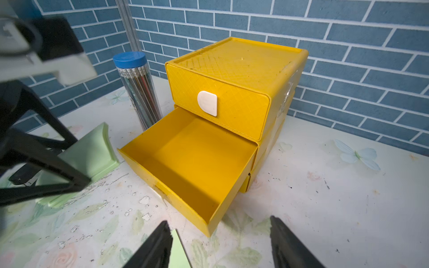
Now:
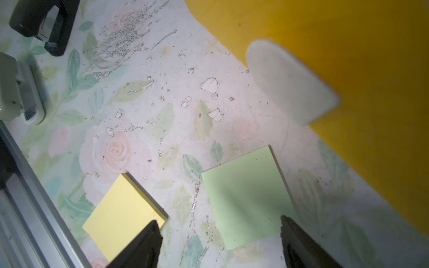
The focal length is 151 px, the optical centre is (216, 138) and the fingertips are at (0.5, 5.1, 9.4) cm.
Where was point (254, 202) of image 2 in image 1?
out of view
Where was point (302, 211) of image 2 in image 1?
[195, 265]
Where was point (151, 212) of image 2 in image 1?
out of view
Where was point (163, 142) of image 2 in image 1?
[106, 243]
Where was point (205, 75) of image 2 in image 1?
[142, 195]
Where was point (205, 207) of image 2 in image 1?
out of view
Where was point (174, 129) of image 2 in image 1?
[116, 231]
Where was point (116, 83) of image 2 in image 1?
[78, 207]
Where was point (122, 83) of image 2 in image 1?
[83, 207]
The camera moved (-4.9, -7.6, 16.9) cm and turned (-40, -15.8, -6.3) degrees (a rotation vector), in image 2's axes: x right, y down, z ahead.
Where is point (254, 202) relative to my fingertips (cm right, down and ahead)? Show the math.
Same point in image 1: out of view, so can't triangulate
Depth by eye ≈ 15.5 cm
Right of the camera ≈ 3.9 cm
Down from the camera ≈ 6.1 cm
From the fingertips = (right, down, depth) − fingertips = (3.9, 6.1, 15.5) − (0.5, 5.1, 9.4) = (3.4, 1.0, 6.1) cm
Between the fingers? no
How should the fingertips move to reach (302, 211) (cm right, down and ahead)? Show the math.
Same point in image 1: (195, 265)
Lens distortion: small, but non-square pixels can throw off triangulation
Depth by eye ≈ 14.6 cm
Right of the camera ≈ 8.3 cm
Down from the camera ≈ 6.5 cm
From the fingertips = (right, down, depth) − fingertips = (8.3, 6.5, 14.6) − (0.5, 5.1, 9.4) = (7.8, 1.4, 5.2) cm
Between the fingers? no
